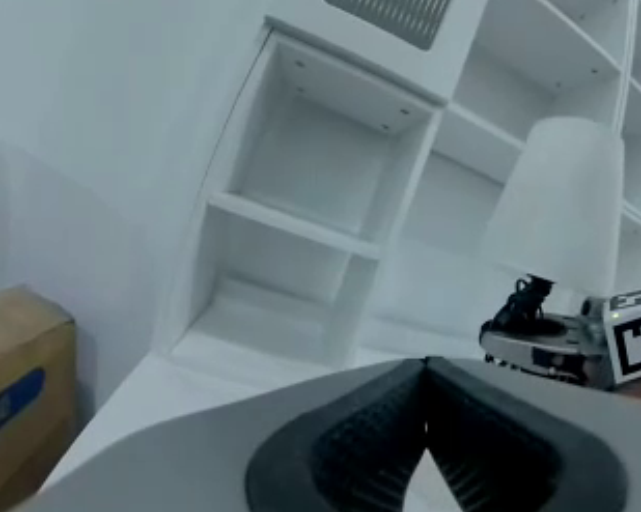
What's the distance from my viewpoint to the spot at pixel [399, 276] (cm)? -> 72.5 centimetres from the camera.
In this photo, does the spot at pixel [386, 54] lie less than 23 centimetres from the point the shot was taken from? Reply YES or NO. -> NO
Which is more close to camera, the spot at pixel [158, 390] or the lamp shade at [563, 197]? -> The lamp shade at [563, 197].
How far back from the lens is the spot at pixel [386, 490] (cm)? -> Its depth is about 9.1 centimetres.
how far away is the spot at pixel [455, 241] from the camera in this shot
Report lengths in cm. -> Close to 71.5 centimetres.
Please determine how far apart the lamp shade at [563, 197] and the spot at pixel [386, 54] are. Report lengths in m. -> ~0.323 metres
